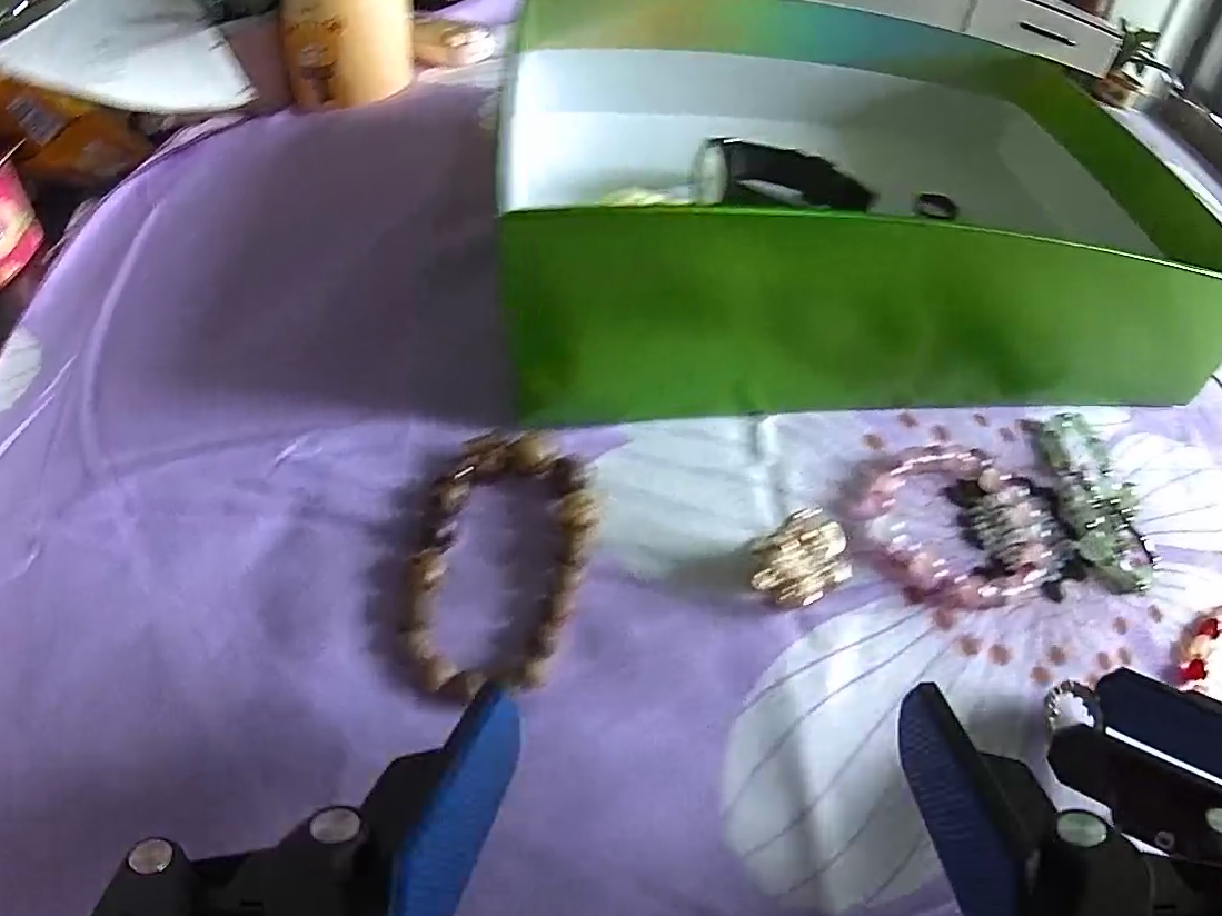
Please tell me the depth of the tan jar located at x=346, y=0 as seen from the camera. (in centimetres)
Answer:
The tan jar located at x=346, y=0 sits about 23.6 centimetres away.
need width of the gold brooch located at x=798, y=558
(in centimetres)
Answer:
roughly 2.7 centimetres
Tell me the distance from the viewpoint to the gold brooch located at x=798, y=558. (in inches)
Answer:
Close to 6.5 inches.
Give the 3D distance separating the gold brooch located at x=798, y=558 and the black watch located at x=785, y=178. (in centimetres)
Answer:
18.5 centimetres
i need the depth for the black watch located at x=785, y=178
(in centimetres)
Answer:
26.7 centimetres, roughly.
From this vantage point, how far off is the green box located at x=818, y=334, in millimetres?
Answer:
175 millimetres, roughly.
